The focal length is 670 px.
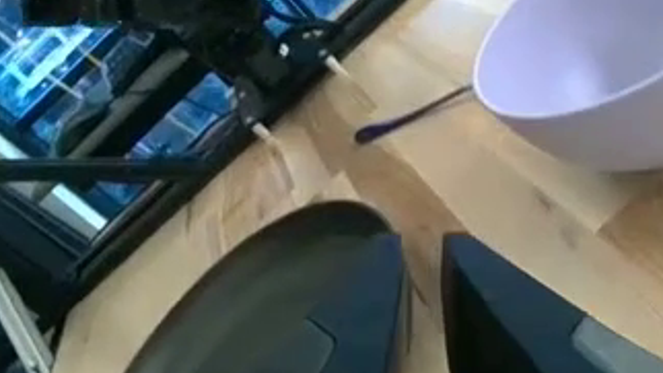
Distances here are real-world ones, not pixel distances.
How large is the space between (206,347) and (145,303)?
0.194m

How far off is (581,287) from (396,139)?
24.1 centimetres

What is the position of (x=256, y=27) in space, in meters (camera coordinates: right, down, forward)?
(-0.080, -0.172, 0.717)

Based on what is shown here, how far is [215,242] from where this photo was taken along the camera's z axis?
0.623 m

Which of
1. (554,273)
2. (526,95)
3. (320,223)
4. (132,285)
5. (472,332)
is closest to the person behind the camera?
(472,332)

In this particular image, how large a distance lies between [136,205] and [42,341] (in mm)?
186

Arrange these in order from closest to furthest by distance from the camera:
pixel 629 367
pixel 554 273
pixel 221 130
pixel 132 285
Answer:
pixel 629 367
pixel 554 273
pixel 132 285
pixel 221 130

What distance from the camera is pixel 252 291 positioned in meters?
0.467

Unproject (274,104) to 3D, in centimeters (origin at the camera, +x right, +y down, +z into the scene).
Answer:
(-6.1, -9.0, 72.7)

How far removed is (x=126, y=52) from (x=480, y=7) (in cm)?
95.8

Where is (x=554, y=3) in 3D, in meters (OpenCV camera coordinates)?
(0.121, -0.099, 0.349)

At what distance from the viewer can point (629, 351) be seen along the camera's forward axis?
6.6 cm

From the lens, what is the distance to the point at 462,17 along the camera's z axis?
22.95 inches

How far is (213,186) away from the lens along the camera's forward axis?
2.420ft

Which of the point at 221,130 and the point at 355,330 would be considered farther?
the point at 221,130

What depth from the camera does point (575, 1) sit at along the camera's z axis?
0.348 m

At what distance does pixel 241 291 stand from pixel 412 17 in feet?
1.146

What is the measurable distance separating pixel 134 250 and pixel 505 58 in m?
0.555

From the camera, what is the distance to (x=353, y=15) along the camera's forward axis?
0.758m

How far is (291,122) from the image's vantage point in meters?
0.703

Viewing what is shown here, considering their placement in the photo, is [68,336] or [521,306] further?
[68,336]

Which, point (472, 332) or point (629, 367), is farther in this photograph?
point (472, 332)

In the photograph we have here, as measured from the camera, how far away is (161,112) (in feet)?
3.815
